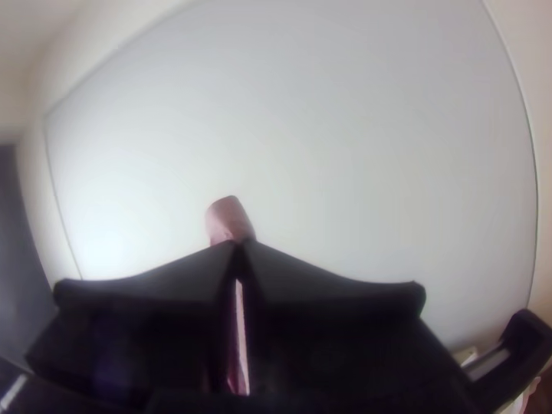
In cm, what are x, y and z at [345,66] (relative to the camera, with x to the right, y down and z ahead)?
(17.6, -32.8, 55.0)

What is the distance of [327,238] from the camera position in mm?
657

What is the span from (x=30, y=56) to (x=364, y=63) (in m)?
1.64

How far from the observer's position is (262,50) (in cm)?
58.8

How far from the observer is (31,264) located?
1165mm

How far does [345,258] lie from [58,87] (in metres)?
1.39

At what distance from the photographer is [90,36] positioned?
0.72 meters

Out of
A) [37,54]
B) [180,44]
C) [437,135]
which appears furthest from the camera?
[37,54]

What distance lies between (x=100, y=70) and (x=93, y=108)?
0.515ft

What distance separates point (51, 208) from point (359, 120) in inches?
58.37

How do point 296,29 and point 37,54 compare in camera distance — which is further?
point 37,54

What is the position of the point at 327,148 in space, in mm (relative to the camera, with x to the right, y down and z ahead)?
(125, -137, 609)

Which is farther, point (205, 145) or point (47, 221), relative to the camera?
point (47, 221)

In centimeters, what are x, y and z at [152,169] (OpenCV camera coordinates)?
(-38.4, -11.4, 75.7)

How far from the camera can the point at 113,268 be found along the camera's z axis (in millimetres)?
940

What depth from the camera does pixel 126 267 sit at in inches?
35.70

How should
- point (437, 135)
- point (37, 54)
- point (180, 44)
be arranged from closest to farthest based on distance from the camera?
point (437, 135)
point (180, 44)
point (37, 54)

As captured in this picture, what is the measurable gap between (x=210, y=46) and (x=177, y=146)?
0.31m

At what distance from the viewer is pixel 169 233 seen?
791 millimetres

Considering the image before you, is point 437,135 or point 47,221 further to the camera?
point 47,221

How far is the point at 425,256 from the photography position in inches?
23.82

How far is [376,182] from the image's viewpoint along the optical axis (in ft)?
1.96

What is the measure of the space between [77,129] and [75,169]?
18.2 cm
